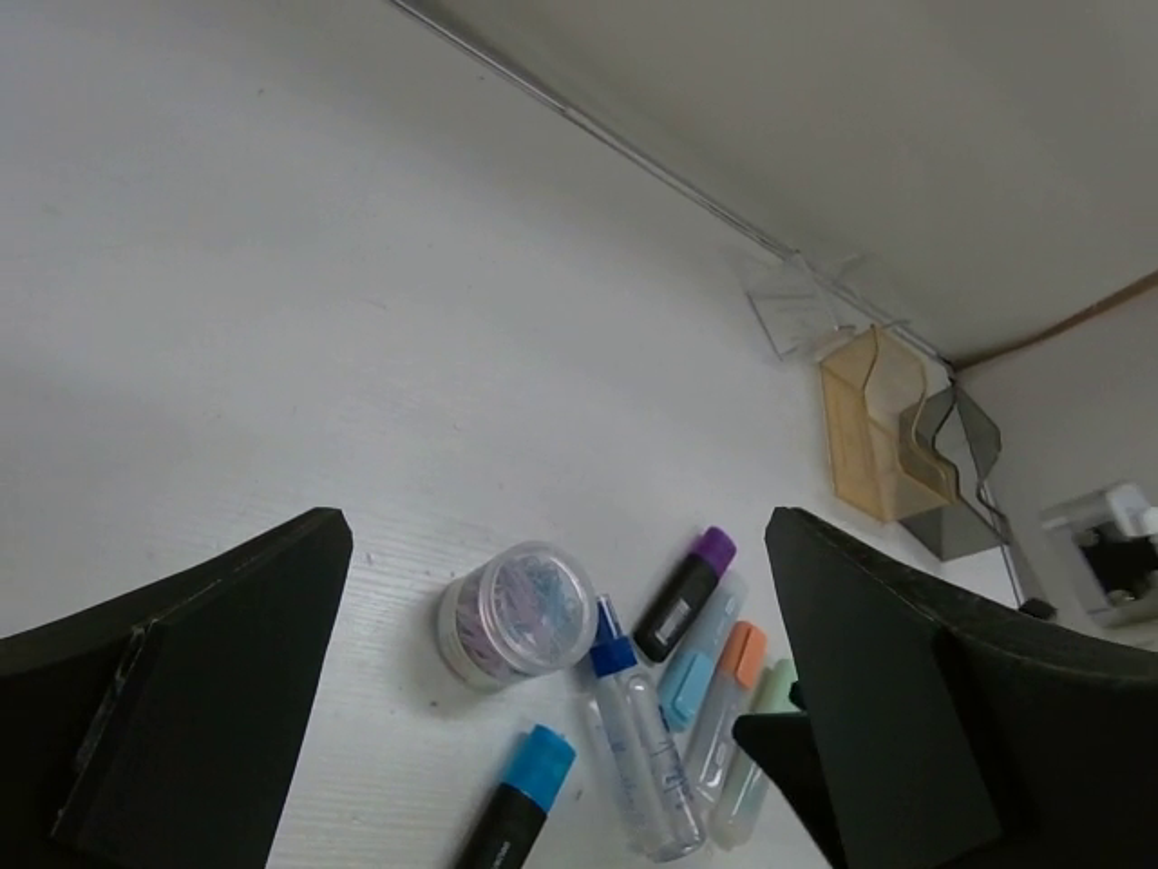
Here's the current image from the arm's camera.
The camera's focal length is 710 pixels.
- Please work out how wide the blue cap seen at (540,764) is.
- 2.4cm
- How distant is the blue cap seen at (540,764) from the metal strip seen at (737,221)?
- 56.4cm
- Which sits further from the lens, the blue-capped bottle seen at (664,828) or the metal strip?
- the metal strip
